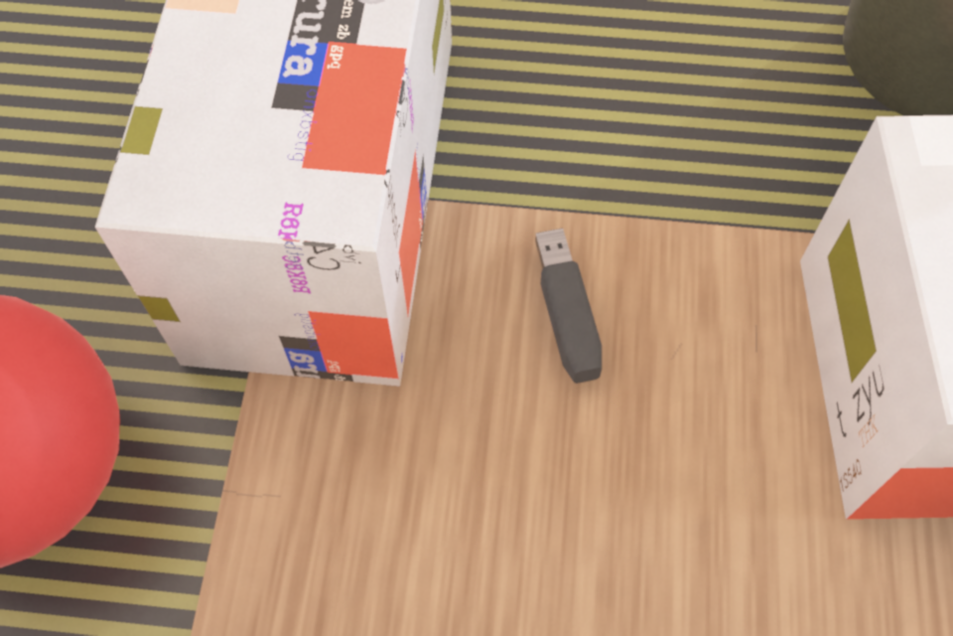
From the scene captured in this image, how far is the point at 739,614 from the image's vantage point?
263 millimetres

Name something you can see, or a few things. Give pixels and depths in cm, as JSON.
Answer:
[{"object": "plug", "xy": [569, 308], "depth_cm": 28.9}]

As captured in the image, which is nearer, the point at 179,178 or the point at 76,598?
the point at 179,178

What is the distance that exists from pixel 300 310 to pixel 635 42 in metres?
0.16

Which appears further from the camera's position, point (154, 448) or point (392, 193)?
point (154, 448)

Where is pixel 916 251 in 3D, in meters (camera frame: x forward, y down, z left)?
(0.230, -0.014, -0.095)

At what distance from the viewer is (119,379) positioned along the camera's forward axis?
0.961 ft

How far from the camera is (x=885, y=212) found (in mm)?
243

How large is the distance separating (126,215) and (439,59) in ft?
0.39

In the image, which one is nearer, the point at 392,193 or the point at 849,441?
the point at 392,193

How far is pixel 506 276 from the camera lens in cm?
30.6

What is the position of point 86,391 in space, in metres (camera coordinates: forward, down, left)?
(0.245, 0.017, 0.090)

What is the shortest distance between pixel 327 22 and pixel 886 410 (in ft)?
0.52

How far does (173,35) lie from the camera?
25.2 cm

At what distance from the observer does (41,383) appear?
0.773 ft

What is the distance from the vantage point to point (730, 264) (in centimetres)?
30.8

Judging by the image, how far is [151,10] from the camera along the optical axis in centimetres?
35.3
